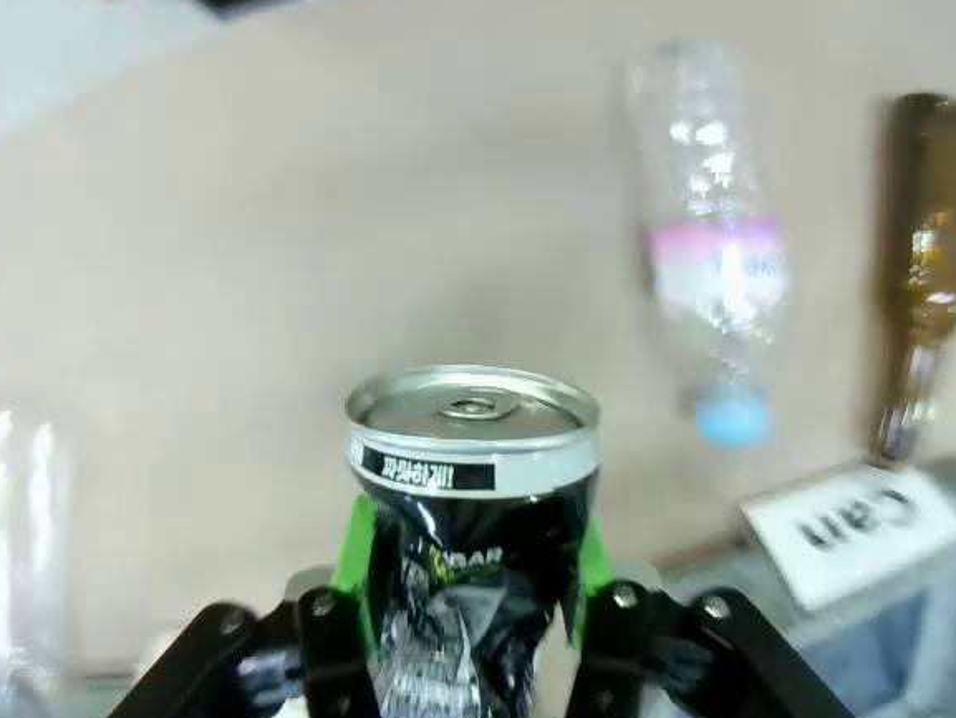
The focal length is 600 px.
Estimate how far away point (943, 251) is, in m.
0.217
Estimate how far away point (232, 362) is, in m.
0.266
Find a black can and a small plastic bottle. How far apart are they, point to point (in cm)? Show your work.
Black can: pixel (478, 458), depth ≈ 11.9 cm
Small plastic bottle: pixel (719, 276), depth ≈ 20.9 cm
Offset in the image plane ≈ 10.8 cm
Depth offset = 20.9 - 11.9 = 9.0 cm
Distance = √(offset in the image plane² + depth offset²) = √(10.8² + 9.0²) = 14.1 cm
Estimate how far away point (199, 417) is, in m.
0.271
